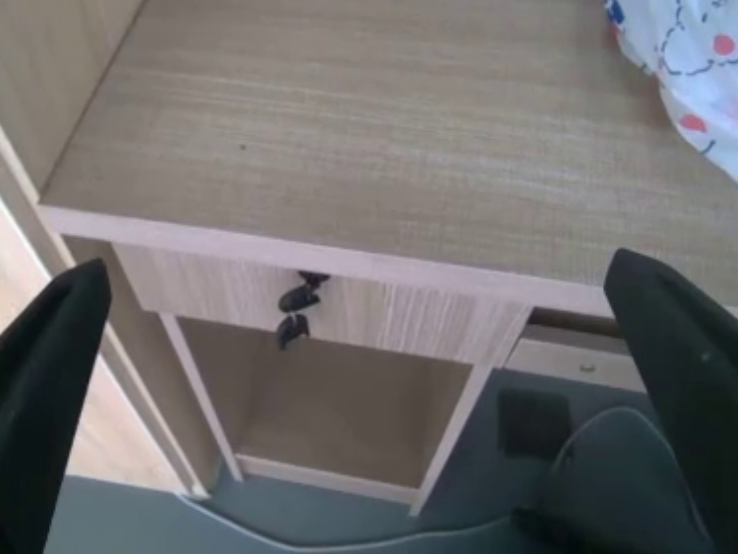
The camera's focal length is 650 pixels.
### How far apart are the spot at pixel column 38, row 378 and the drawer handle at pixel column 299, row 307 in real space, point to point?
around 33 centimeters

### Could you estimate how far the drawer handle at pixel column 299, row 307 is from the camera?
around 42 centimeters

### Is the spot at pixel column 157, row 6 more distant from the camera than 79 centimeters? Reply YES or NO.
NO

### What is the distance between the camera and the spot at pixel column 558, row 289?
around 37 centimeters

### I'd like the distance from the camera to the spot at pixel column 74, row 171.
around 39 centimeters

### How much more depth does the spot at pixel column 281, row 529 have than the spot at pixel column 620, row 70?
around 45 centimeters

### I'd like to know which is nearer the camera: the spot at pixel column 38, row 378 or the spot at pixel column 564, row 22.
the spot at pixel column 38, row 378

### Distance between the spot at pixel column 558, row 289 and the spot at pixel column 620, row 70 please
around 19 centimeters

